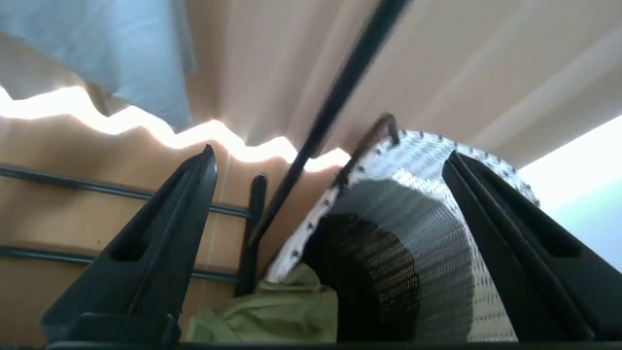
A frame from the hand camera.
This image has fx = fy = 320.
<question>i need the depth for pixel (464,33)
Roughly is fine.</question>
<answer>Approximately 0.56 m</answer>
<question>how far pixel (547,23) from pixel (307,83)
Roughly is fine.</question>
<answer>Approximately 0.44 m</answer>
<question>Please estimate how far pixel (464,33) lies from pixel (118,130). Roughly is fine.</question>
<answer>Approximately 0.76 m</answer>
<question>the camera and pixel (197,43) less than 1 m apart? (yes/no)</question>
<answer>Yes</answer>
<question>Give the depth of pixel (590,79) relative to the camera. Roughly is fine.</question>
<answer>Approximately 0.60 m</answer>
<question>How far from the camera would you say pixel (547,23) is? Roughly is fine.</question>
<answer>Approximately 0.54 m</answer>
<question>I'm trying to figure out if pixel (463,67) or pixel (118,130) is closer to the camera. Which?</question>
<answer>Pixel (463,67)</answer>
